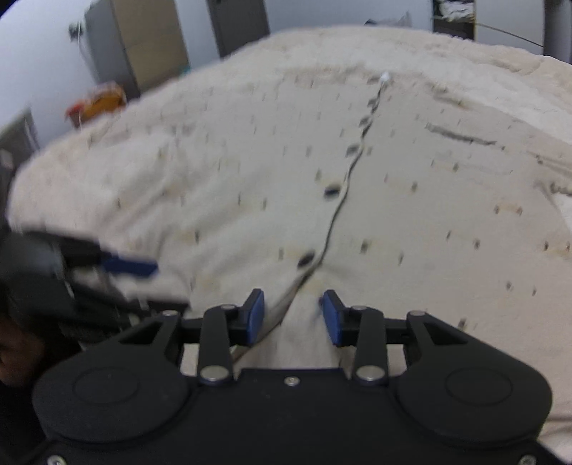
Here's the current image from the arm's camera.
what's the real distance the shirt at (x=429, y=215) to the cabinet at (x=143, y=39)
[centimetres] roughly 143.4 cm
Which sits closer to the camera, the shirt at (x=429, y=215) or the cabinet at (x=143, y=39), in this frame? It's the shirt.
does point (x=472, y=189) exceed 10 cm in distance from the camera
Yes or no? yes
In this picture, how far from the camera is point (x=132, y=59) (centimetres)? I'd say 87.3 cm.
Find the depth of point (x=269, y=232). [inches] I'd say 8.6 in.
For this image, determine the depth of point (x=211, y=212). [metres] Roughly 0.249 m.
